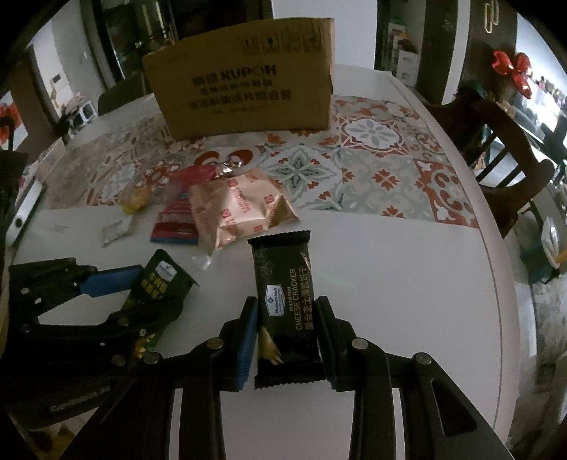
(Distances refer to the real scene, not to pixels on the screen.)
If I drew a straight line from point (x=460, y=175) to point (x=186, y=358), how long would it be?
Around 12.3 in, point to point.
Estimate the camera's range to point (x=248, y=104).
It's 8.8 in away.
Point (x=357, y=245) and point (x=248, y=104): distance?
My estimate is 8.1 in.
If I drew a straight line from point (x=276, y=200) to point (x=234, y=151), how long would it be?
Around 4.8 in.
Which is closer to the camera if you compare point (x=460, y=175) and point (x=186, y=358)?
point (x=186, y=358)
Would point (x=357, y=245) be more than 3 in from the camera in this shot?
yes
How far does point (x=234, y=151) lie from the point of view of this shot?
Its depth is about 9.4 in.
